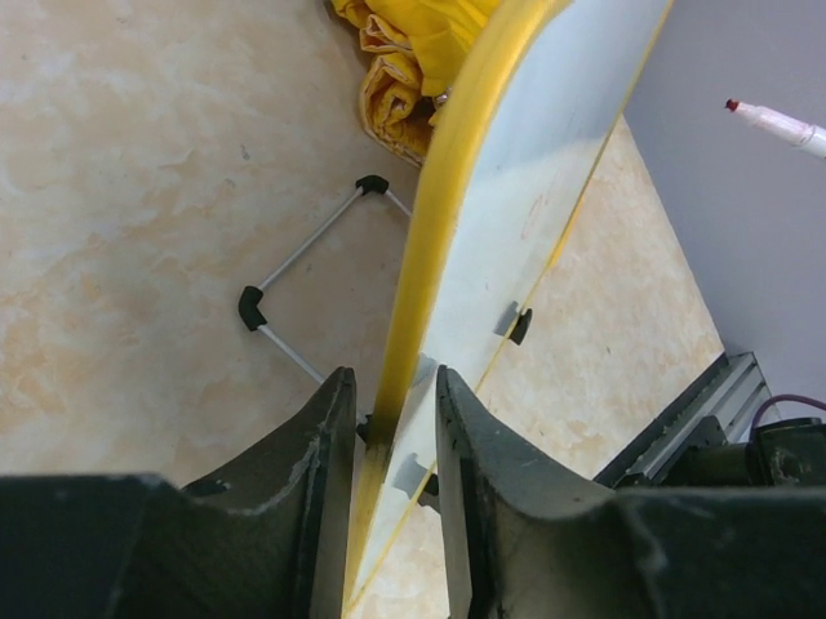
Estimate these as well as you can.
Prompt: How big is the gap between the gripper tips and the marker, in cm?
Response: ~19.0 cm.

